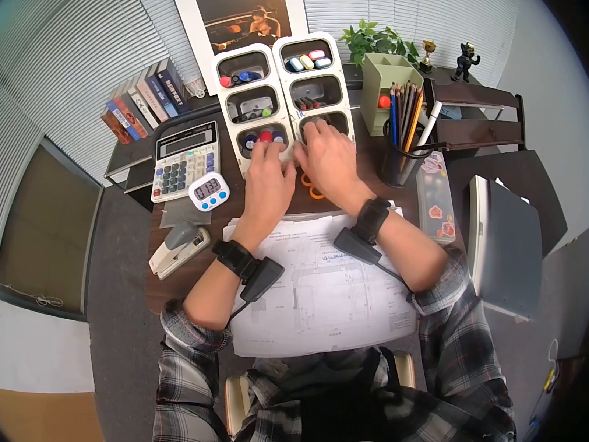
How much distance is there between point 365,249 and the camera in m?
0.30

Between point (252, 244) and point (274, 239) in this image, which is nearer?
point (252, 244)

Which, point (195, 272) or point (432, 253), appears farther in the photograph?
point (195, 272)

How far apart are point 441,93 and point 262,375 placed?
0.85 m

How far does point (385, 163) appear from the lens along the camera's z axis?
355mm

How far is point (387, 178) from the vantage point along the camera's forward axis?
14.45 inches

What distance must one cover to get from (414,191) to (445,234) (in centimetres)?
10.1

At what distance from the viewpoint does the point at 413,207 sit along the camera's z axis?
35.7cm

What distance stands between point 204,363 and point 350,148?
1.216 feet

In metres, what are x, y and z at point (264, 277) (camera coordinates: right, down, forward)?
(-0.039, 0.077, 0.297)

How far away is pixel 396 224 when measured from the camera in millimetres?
280

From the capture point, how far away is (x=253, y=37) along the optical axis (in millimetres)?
672

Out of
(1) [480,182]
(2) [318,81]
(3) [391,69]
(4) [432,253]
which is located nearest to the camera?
(4) [432,253]

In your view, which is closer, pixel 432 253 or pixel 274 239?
pixel 432 253

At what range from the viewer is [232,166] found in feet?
1.37

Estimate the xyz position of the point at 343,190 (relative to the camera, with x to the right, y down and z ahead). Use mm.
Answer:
(67, -41, 302)

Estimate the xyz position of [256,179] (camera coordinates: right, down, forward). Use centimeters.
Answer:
(-5.3, -5.7, 30.7)

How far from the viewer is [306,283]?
318mm

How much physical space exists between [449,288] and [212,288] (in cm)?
30.7

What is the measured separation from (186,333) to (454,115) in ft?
4.33

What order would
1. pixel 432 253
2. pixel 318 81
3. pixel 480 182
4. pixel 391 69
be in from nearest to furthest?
pixel 432 253, pixel 391 69, pixel 318 81, pixel 480 182

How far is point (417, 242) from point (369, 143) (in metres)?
0.25

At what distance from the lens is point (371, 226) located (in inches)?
11.51
